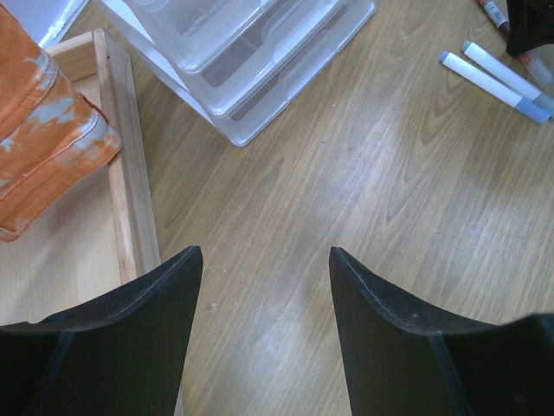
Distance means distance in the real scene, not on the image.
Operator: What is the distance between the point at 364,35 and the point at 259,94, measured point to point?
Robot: Roughly 16.0 centimeters in a straight line.
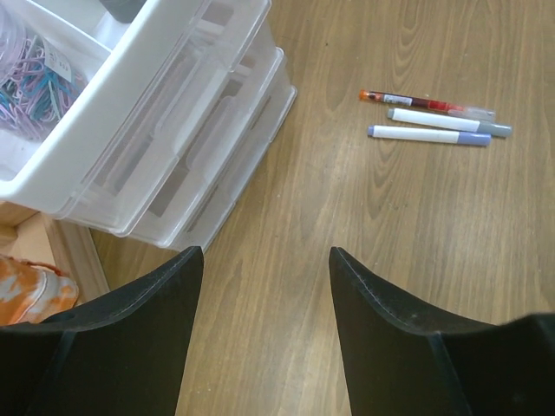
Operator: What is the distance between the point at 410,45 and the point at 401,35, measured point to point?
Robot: Roughly 1.8 centimeters in a straight line.
